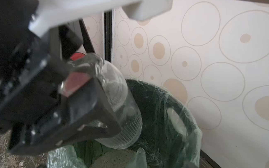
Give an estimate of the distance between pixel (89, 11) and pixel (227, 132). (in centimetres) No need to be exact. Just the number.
49
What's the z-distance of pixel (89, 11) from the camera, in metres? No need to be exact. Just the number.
0.08
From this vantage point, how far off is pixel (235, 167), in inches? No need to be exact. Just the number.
17
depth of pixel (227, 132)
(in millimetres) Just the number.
434
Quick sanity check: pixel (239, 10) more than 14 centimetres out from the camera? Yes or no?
Yes.
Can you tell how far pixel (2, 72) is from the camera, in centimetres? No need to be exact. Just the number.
7
